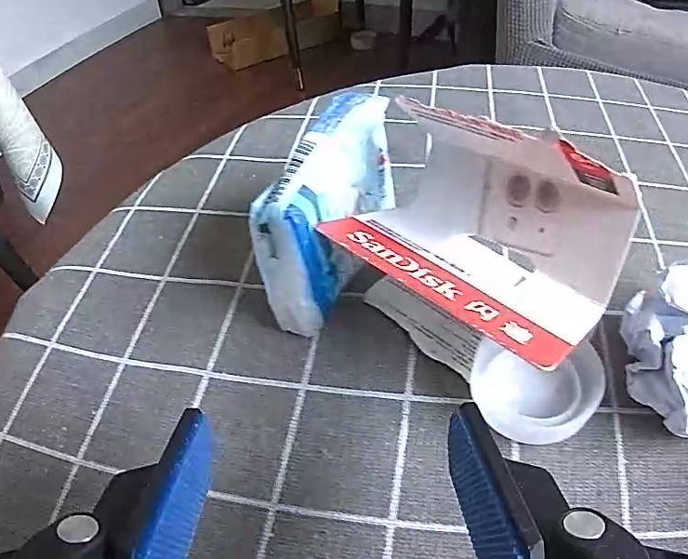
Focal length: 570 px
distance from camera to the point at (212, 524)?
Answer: 14.3 cm.
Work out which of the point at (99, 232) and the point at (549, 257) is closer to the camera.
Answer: The point at (549, 257).
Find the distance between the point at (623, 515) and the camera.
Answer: 13.4 cm.
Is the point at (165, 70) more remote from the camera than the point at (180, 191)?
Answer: Yes.
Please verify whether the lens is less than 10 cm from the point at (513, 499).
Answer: Yes.
